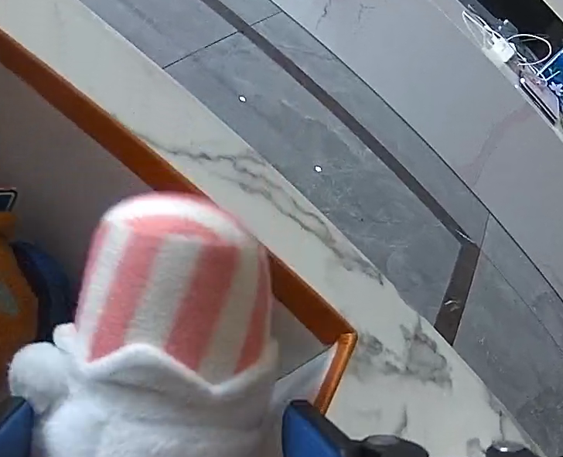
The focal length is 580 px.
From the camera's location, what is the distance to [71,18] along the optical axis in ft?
1.317

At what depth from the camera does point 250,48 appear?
52.94 inches

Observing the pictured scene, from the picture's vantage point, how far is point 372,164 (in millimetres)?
1327

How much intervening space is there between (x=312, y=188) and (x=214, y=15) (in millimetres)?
533

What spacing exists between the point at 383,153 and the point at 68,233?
121.9 centimetres

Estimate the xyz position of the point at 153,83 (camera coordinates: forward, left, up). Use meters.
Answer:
(0.407, 0.090, 0.107)

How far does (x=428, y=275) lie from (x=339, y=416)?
92.0cm

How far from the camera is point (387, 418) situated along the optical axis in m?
0.348

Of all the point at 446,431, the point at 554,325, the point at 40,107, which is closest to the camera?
the point at 40,107

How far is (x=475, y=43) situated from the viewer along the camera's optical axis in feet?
4.563

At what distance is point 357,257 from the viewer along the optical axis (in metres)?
0.416

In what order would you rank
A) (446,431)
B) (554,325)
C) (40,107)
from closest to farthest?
(40,107) → (446,431) → (554,325)

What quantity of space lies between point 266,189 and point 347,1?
1.228 meters

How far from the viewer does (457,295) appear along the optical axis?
1.227 m

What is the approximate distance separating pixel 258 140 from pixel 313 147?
14.6cm

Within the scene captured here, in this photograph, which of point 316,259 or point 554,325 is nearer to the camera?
point 316,259

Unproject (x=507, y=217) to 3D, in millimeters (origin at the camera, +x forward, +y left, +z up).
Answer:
(1577, -653, 39)

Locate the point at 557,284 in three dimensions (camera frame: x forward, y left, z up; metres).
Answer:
(1.598, -0.837, -0.150)

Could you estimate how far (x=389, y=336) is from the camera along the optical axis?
39.0 centimetres

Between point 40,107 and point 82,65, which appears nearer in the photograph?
point 40,107

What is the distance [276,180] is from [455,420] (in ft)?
0.698

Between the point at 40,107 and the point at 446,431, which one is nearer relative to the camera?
the point at 40,107

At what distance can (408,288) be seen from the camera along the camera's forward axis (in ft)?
3.724
